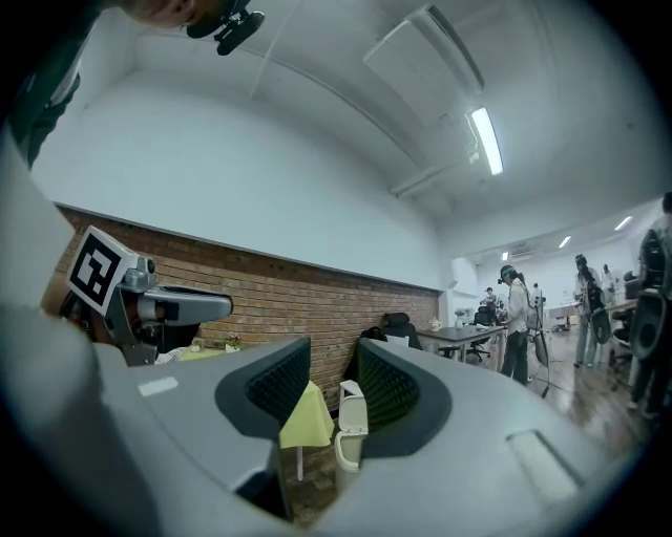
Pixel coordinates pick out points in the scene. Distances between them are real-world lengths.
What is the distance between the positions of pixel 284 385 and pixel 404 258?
7.196ft

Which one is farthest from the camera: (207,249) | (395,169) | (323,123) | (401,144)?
(395,169)

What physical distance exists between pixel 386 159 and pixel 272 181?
1.738 m

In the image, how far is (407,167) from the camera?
2.074 metres

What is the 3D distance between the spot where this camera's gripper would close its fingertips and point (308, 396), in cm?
65.9

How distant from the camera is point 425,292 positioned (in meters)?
2.579

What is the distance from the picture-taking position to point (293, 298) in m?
1.194

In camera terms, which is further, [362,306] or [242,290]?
[362,306]

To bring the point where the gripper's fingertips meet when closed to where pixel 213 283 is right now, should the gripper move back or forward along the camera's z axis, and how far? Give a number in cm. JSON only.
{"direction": "forward", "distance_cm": 77.1}

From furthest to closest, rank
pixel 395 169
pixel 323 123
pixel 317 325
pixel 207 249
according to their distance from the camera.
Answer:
pixel 395 169
pixel 323 123
pixel 317 325
pixel 207 249

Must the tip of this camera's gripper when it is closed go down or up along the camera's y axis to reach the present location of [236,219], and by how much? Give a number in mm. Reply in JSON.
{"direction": "up", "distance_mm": 335}

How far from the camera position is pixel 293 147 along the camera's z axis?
1301mm

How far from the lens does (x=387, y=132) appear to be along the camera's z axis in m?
1.569

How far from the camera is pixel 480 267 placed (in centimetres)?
403.8

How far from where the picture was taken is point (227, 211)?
2.932ft

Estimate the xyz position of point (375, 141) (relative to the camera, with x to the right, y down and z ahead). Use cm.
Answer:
(50.2, -158.4, 173.6)

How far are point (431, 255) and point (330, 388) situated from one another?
2662 millimetres

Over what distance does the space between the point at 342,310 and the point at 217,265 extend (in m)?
1.097

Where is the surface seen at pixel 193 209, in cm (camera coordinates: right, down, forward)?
(-89.5, -33.3, 76.2)

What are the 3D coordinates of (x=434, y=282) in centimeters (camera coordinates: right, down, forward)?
(173.7, 36.4, 255.2)

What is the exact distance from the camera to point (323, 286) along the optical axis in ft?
4.529

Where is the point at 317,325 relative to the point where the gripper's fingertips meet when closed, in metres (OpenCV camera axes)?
(-0.154, 0.479, 1.160)

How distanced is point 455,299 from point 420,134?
338.8 centimetres

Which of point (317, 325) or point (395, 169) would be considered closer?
point (317, 325)

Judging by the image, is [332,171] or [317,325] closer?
[317,325]

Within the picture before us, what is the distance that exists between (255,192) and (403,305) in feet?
7.118

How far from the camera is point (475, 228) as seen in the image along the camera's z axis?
8.257ft
